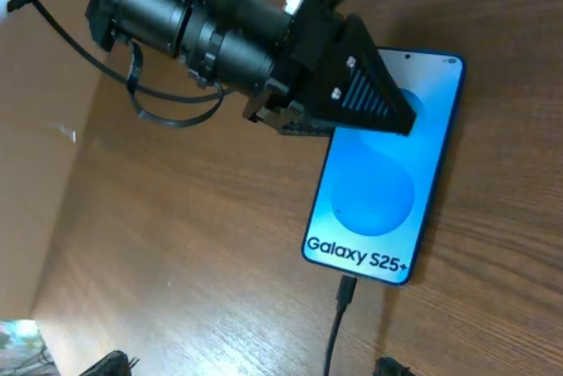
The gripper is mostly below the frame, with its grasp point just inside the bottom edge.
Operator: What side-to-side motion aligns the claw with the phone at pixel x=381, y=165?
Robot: 8.6 centimeters to the right or so.
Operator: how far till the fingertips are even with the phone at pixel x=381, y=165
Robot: Something like 20.0 centimeters.
